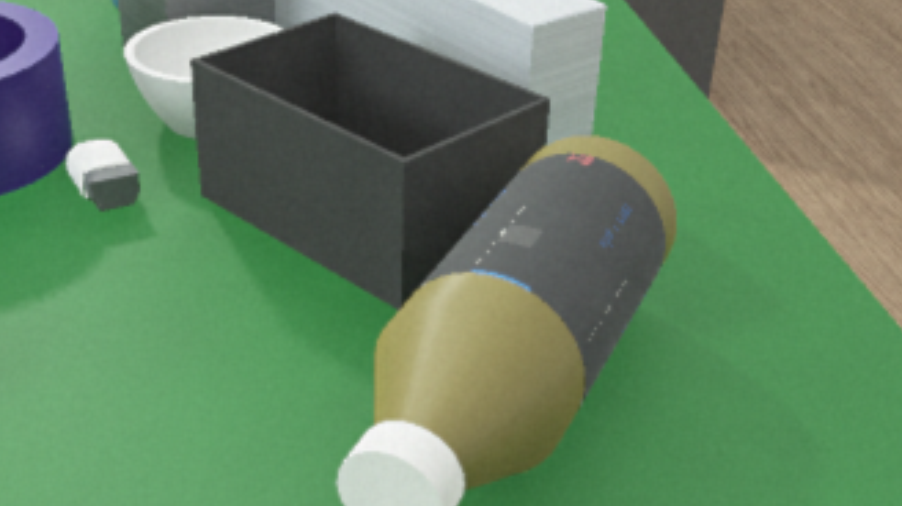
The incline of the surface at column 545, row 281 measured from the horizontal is 25 degrees.
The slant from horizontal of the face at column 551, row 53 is 90 degrees.
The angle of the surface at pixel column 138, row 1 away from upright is 0 degrees.
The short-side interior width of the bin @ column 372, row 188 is 7 centimetres.
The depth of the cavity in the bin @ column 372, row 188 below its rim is 6 centimetres.
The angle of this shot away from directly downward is 59 degrees.
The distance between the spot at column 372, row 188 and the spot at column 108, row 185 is 12 centimetres.
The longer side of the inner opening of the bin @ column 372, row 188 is 11 centimetres.
